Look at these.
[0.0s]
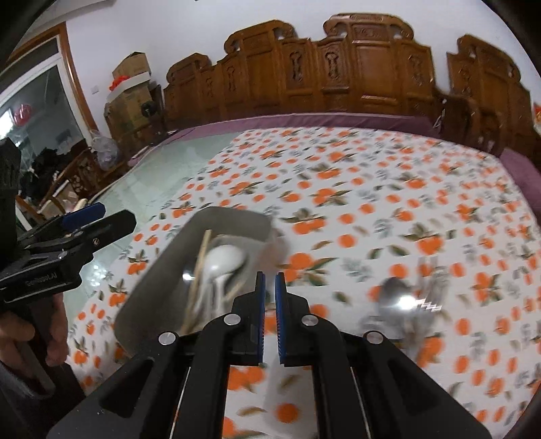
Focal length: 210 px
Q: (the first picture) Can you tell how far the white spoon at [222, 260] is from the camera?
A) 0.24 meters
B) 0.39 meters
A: A
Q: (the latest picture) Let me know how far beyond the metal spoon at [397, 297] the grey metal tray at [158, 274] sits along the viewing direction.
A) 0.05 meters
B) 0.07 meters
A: A
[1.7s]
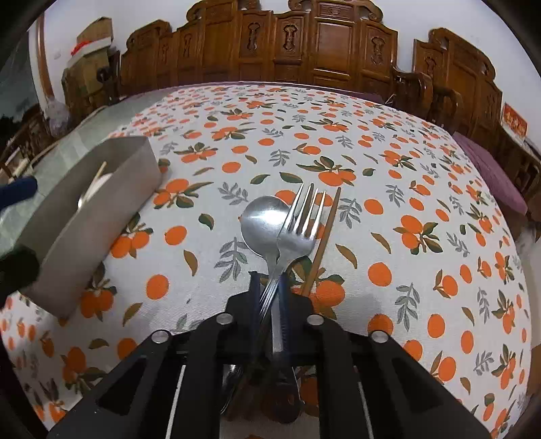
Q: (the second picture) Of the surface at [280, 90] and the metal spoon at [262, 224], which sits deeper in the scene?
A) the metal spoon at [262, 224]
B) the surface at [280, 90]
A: B
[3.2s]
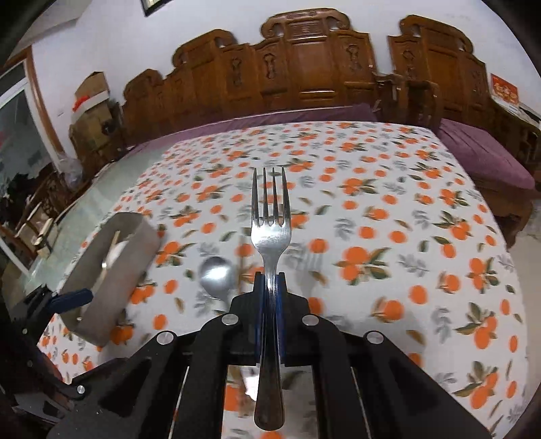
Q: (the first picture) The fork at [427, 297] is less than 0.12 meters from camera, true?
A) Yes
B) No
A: B
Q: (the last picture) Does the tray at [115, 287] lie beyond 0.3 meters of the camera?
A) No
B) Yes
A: A
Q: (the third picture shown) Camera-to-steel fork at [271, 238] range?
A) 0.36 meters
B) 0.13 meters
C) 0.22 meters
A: B
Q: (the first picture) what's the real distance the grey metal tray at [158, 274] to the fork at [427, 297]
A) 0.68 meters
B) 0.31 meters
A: B
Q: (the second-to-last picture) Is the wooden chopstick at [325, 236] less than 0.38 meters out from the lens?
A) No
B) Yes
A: B
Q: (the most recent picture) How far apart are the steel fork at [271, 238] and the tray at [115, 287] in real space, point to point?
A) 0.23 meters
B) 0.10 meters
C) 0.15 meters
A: A
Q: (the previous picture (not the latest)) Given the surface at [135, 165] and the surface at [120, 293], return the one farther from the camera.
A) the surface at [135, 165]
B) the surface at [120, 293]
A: A
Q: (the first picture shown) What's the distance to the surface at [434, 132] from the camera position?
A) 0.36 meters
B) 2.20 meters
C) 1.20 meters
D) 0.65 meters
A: D
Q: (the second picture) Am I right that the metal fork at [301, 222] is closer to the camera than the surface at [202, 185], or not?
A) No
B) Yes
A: B
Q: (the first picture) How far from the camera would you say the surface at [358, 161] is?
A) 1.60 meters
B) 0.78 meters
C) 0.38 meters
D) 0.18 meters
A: C
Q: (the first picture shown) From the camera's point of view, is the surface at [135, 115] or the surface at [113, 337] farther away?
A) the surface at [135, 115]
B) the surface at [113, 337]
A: A
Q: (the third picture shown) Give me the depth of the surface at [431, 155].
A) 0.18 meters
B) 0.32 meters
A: B
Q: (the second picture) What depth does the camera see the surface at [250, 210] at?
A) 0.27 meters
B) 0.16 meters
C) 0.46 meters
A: B
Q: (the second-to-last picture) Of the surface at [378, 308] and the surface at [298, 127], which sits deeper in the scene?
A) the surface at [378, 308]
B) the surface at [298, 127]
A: B
